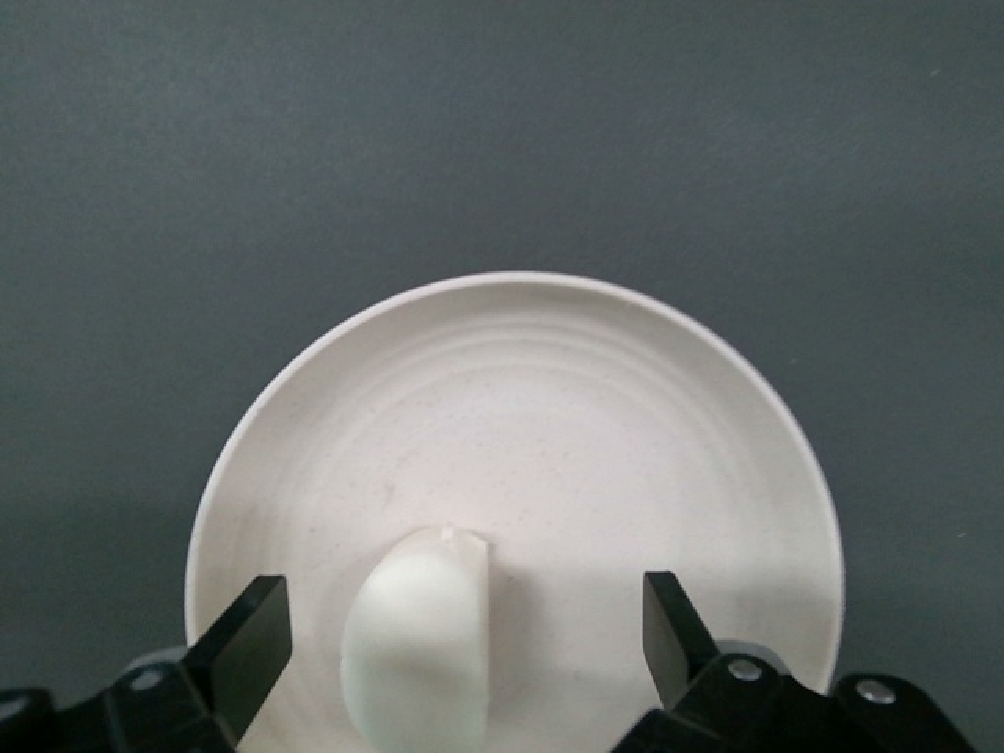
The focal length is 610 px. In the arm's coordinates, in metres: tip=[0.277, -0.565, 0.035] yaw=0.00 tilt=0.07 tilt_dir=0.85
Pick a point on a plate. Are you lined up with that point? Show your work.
Plate: at (629, 440)
Where the gripper would land: (469, 601)
Error right in the picture ≈ 0.053 m
Error up in the picture ≈ 0.042 m
Picture right, in the arm's axes = (cos(yaw), sin(yaw)) = (cos(0.00), sin(0.00)) = (1.000, 0.000)
Picture up, in the arm's axes = (-sin(yaw), cos(yaw)) = (0.000, 1.000)
Move = error right * picture right + error up * picture up = 0.053 * (1.000, 0.000) + 0.042 * (0.000, 1.000) = (0.053, 0.042) m
Target = tip + move = (0.277, -0.565) + (0.053, 0.042) = (0.330, -0.523) m
Distance to move = sqrt(0.053^2 + 0.042^2) = 0.068 m
Lined up (within 0.02 m)? 0.068 >= 0.02, so no
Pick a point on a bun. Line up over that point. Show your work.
Bun: at (421, 636)
Where the gripper would land: (469, 601)
Error right in the picture ≈ -0.013 m
Error up in the picture ≈ -0.006 m
Picture right, in the arm's axes = (cos(yaw), sin(yaw)) = (cos(0.00), sin(0.00)) = (1.000, 0.000)
Picture up, in the arm's axes = (-sin(yaw), cos(yaw)) = (0.000, 1.000)
Move = error right * picture right + error up * picture up = -0.013 * (1.000, 0.000) + (-0.006) * (0.000, 1.000) = (-0.013, -0.006) m
Target = tip + move = (0.277, -0.565) + (-0.013, -0.006) = (0.264, -0.571) m
Distance to move = sqrt((-0.013)^2 + (-0.006)^2) = 0.014 m
Lined up to begin with (within 0.02 m)? 0.014 < 0.02, so yes
